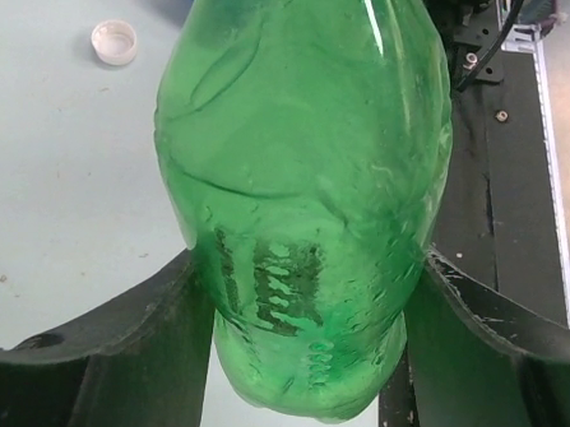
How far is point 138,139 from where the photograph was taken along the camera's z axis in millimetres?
362

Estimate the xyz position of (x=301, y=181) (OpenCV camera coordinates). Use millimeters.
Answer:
(3, -6, 89)

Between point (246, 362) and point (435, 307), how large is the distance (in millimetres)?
53

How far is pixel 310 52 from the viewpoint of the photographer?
3.21 inches

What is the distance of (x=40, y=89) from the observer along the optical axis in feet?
1.18

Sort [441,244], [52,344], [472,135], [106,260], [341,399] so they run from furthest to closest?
[472,135] > [441,244] > [106,260] > [341,399] > [52,344]

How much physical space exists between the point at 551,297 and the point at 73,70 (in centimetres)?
39.8

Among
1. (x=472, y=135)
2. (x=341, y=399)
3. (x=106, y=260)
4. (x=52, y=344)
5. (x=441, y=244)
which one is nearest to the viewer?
(x=52, y=344)

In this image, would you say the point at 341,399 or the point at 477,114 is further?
the point at 477,114

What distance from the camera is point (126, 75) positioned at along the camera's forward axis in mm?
372

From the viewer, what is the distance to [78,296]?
331 millimetres

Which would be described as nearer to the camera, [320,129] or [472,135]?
[320,129]

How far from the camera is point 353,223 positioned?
0.10 metres

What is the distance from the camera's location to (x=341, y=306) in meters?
0.11

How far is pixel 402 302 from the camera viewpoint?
0.411 feet

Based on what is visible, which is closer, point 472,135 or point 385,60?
point 385,60

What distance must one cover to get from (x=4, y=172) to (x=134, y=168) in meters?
0.08

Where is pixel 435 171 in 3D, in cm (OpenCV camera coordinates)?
(3.2, -0.9, 10.4)

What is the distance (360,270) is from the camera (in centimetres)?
10.5

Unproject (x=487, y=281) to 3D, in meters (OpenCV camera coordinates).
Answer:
(0.154, 0.051, 0.371)

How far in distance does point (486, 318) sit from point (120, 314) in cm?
6.4

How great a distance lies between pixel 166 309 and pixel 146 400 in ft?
0.05

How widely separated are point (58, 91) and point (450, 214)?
305 millimetres
